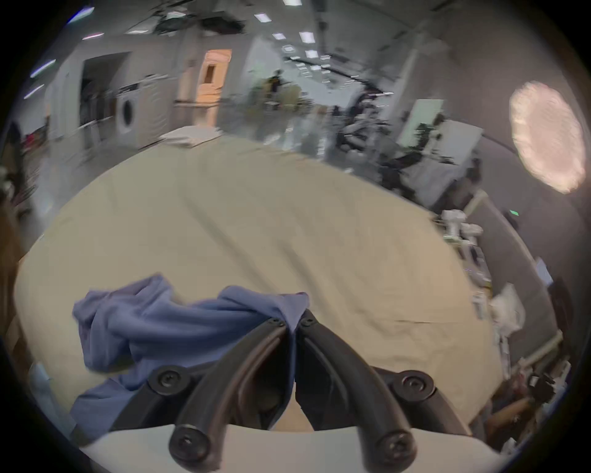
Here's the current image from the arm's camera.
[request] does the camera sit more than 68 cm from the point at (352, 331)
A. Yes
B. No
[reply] B
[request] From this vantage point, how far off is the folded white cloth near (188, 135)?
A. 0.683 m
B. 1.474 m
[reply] A
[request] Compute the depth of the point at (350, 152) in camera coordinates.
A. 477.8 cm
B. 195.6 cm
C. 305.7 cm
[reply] C
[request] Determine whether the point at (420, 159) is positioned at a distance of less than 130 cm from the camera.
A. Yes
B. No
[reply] B
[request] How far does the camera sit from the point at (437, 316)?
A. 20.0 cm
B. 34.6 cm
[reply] B
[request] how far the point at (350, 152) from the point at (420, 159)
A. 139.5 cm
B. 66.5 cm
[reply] A
